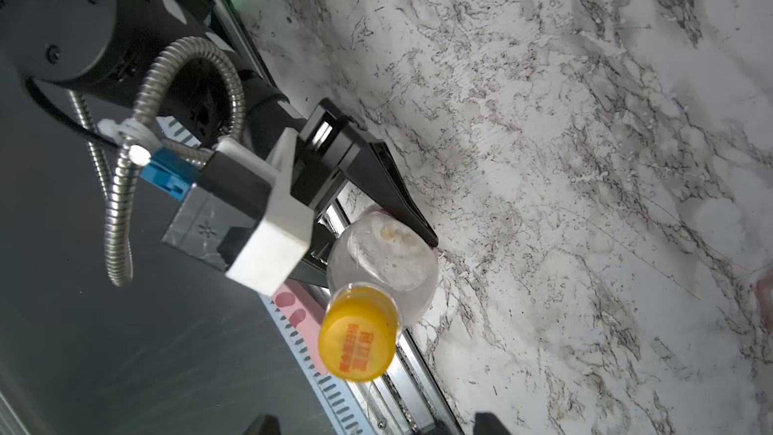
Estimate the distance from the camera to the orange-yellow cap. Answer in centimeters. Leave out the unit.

11

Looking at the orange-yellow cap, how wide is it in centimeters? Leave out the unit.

3

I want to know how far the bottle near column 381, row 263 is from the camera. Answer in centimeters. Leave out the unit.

17

